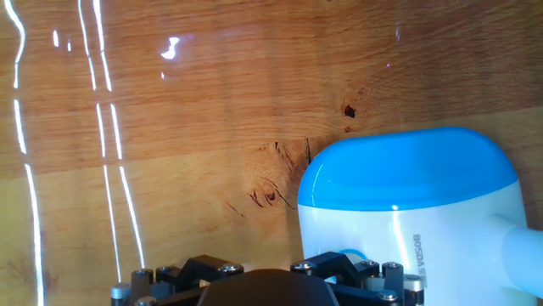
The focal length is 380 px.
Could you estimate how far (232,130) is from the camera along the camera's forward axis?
0.980 ft

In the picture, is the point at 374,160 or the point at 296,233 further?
the point at 296,233

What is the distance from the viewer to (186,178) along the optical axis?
11.69 inches

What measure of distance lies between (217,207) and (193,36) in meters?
0.14

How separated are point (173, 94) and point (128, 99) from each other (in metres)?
0.04

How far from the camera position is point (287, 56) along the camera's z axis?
30.1 cm

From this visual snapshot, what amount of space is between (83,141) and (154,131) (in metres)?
0.06

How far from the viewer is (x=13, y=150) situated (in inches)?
11.78

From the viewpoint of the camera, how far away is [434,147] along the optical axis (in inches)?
10.53

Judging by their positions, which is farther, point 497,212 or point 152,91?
point 152,91

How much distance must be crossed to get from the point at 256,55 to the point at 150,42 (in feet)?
0.28

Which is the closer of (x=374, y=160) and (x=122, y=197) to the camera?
(x=374, y=160)

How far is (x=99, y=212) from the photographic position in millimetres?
296

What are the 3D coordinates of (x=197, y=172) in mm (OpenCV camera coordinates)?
(-60, 18, 297)

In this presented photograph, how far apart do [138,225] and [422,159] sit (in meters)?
0.21

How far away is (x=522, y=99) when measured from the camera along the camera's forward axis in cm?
29.6

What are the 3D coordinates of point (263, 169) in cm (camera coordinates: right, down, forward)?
(-0.8, 1.5, 29.7)

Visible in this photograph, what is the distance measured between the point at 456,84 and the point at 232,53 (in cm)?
17.5

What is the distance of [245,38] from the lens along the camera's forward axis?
302mm

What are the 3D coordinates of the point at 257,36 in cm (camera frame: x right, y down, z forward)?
(-1.3, -8.9, 30.2)

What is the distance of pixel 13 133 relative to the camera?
0.984 feet
